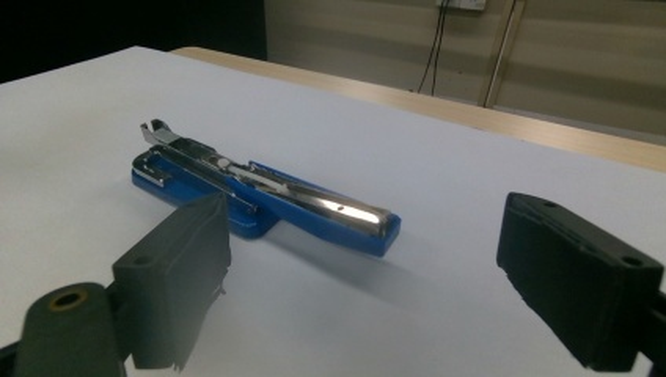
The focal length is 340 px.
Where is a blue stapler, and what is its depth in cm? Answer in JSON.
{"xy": [181, 170], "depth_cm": 24.7}
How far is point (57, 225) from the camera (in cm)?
23.3
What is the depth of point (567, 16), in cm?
111.7
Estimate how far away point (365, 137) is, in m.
0.323
